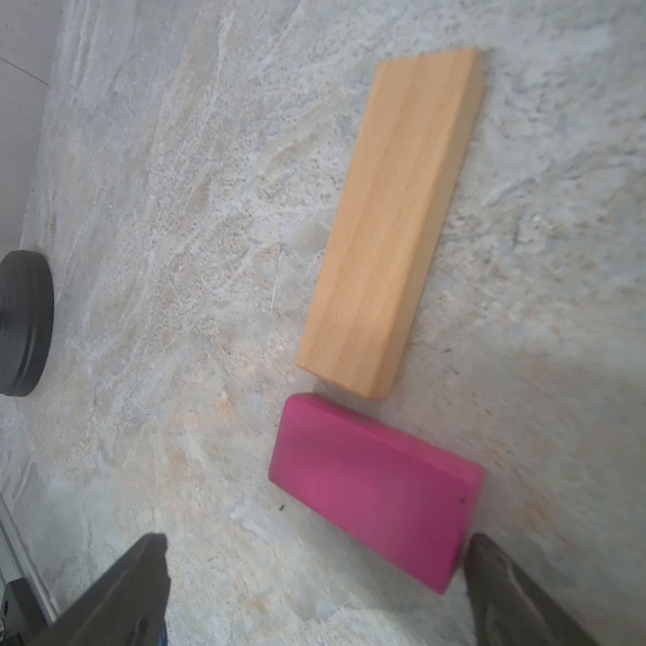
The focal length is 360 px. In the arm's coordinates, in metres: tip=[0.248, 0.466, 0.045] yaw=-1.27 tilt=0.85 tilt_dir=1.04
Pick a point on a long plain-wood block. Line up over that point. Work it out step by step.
Long plain-wood block: pixel (426, 90)
Where the gripper would land: (341, 533)
Offset right in the picture ≈ 0.030 m
Offset up in the picture ≈ 0.115 m
Picture right, in the arm's axes = (cos(yaw), sin(yaw)) = (cos(-1.27), sin(-1.27)) = (0.296, -0.955)
Picture up, in the arm's axes = (-sin(yaw), cos(yaw)) = (0.955, 0.296)
Move = offset right × picture right + offset up × picture up = 0.030 × (0.296, -0.955) + 0.115 × (0.955, 0.296) = (0.119, 0.005) m
Goal = tip + move = (0.248, 0.466) + (0.119, 0.005) = (0.367, 0.471) m
Length of the move = √(0.119² + 0.005²) = 0.119 m
Lined up before moving (within 0.02 m)? 0.119 ≥ 0.02, so no
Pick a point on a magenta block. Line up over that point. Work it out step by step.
Magenta block: pixel (383, 483)
Where the gripper would land: (341, 533)
Offset right in the picture ≈ 0.014 m
Offset up in the picture ≈ 0.015 m
Picture right, in the arm's axes = (cos(yaw), sin(yaw)) = (cos(-1.27), sin(-1.27)) = (0.296, -0.955)
Picture up, in the arm's axes = (-sin(yaw), cos(yaw)) = (0.955, 0.296)
Move = offset right × picture right + offset up × picture up = 0.014 × (0.296, -0.955) + 0.015 × (0.955, 0.296) = (0.018, -0.009) m
Goal = tip + move = (0.248, 0.466) + (0.018, -0.009) = (0.266, 0.457) m
Length of the move = √(0.018² + (-0.009)²) = 0.02012 m
Lined up before moving (within 0.02 m)? 0.02012 ≥ 0.02, so no
